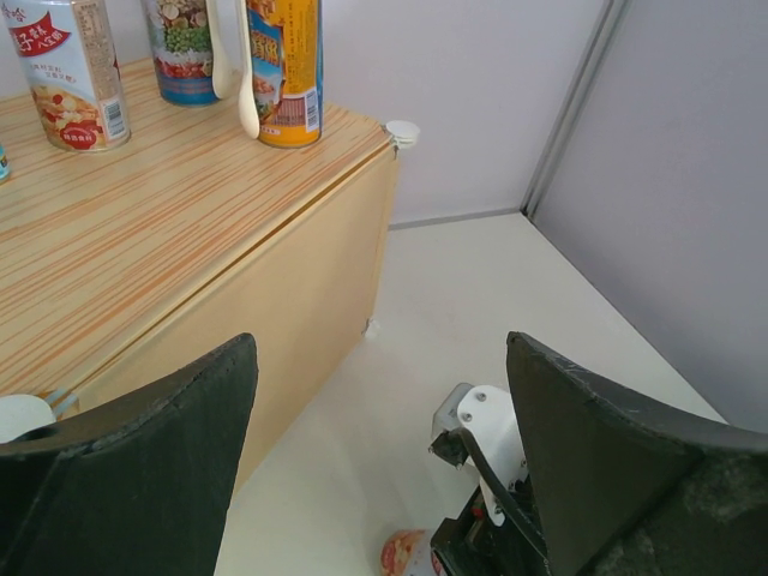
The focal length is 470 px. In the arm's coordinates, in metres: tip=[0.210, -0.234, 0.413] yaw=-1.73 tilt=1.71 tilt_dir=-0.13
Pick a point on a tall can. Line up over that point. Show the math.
Tall can: pixel (63, 36)
Spot straight below the gripper: (346, 481)
Offset right in the picture: about -0.229 m
Offset up in the picture: about 0.264 m
Picture right, in the arm's axes = (cos(yaw), sin(yaw)) = (cos(-1.73), sin(-1.73)) = (-0.159, -0.987)
Picture up, in the arm's axes = (-sin(yaw), cos(yaw)) = (0.987, -0.159)
Move = offset right * picture right + offset up * picture up = -0.229 * (-0.159, -0.987) + 0.264 * (0.987, -0.159) = (0.297, 0.184) m
Goal = tip + move = (0.210, -0.234) + (0.297, 0.184) = (0.507, -0.050) m
Distance to move = sqrt(0.297^2 + 0.184^2) = 0.349 m
Already lined up (within 0.02 m)? 0.349 >= 0.02, so no
